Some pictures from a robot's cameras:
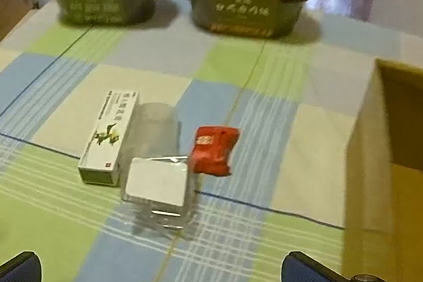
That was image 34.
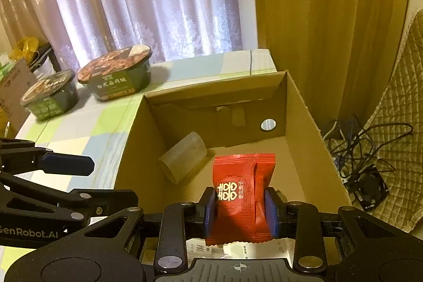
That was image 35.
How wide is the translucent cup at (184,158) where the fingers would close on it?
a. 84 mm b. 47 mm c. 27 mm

b. 47 mm

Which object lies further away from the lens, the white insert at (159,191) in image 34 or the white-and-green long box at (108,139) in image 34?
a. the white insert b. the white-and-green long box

b. the white-and-green long box

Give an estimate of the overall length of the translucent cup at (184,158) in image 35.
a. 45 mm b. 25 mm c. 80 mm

c. 80 mm

